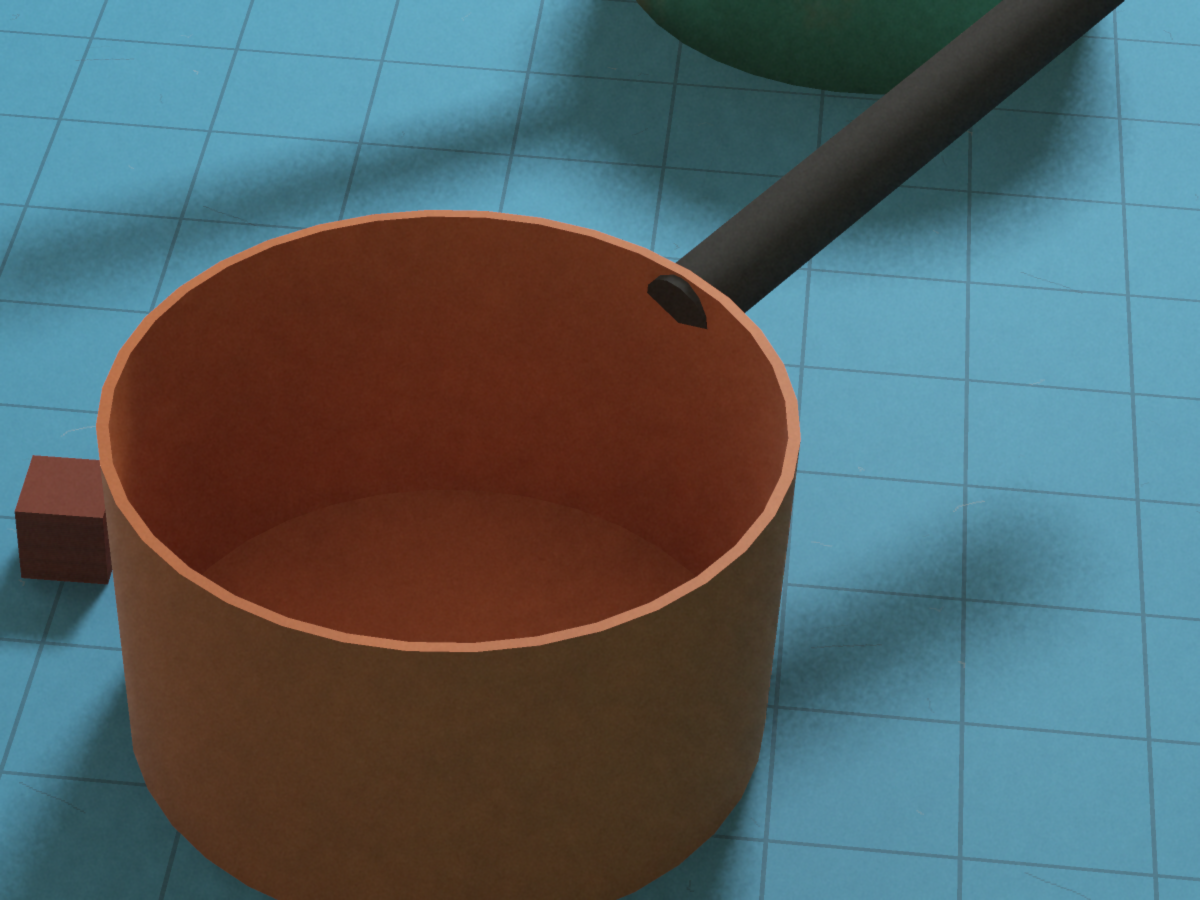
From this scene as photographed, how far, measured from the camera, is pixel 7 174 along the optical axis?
1.05 meters

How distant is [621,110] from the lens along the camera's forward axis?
42.92 inches

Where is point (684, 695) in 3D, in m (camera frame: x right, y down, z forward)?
(0.020, 0.058, 0.791)

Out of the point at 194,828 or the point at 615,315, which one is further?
the point at 615,315

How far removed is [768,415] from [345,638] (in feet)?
0.47

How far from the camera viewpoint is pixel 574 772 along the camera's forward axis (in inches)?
30.88

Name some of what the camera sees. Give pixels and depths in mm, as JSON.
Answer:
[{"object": "cube", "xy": [63, 522], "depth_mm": 892}]

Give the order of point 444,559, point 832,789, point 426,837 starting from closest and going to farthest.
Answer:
point 426,837, point 832,789, point 444,559

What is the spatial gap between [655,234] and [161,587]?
0.30 meters

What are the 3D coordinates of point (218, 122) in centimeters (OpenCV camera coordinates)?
(-12.2, -10.5, 107.7)

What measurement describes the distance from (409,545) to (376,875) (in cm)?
13.8

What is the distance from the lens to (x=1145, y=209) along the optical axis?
1057mm

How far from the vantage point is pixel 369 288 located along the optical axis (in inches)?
34.96

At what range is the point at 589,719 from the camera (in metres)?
0.77

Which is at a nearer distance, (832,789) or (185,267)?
(832,789)

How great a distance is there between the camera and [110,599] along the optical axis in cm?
90.1

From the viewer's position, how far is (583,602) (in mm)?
900

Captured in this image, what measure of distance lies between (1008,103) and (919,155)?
0.21 meters
